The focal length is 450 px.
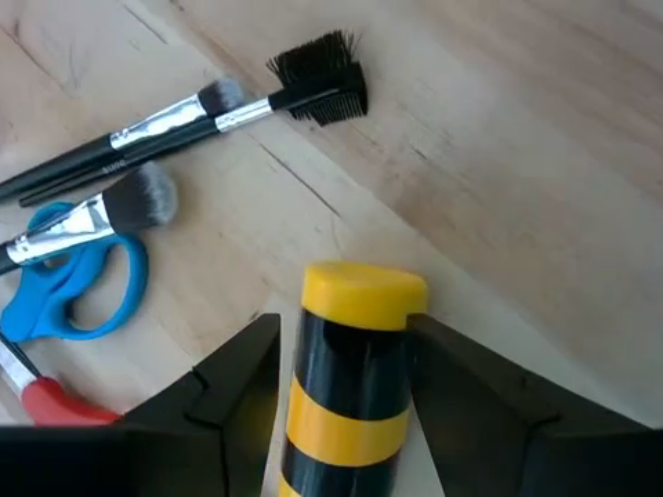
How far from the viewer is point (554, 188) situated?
0.396ft

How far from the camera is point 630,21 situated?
112 mm

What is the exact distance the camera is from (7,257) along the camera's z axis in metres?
0.162

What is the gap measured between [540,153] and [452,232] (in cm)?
3.0

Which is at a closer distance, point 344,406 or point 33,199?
point 344,406

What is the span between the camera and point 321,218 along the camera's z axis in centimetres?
14.2

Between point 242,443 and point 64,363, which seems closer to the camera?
point 242,443

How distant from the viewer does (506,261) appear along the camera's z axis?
126mm

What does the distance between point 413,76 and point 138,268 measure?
0.378 ft

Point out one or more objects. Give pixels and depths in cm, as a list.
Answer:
- yellow cap (359, 298): 10.8 cm

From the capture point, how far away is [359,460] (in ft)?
0.369

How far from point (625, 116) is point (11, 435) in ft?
0.444

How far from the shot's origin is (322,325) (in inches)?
4.38

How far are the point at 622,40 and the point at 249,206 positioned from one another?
111 millimetres

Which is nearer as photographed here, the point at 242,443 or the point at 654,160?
the point at 242,443

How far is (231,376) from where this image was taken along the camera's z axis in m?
0.071

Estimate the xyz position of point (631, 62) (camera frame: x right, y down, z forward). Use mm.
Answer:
(73, -45, 113)

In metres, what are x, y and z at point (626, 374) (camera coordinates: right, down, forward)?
(0.077, 0.033, 0.120)
